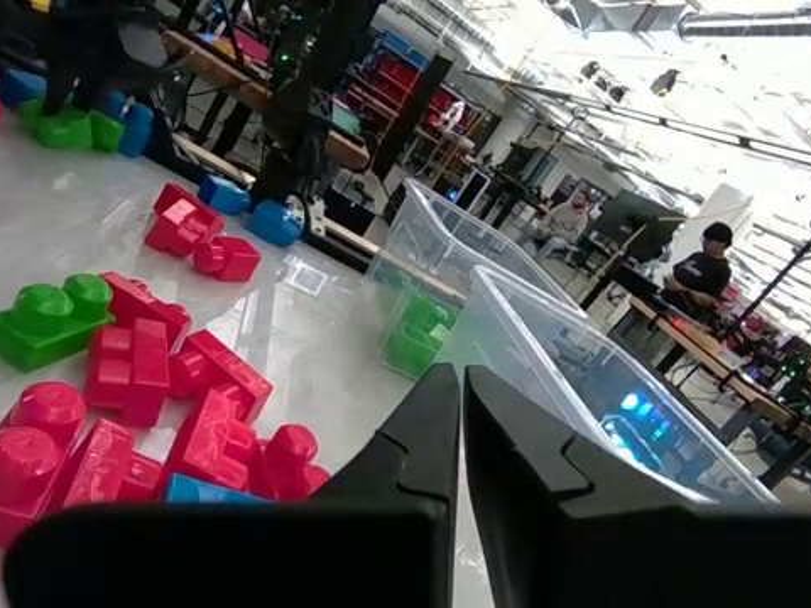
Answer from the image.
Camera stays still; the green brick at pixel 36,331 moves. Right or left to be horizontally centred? right
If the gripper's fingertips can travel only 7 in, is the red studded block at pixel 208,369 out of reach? Yes.
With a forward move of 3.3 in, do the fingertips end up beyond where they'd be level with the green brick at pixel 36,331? No.
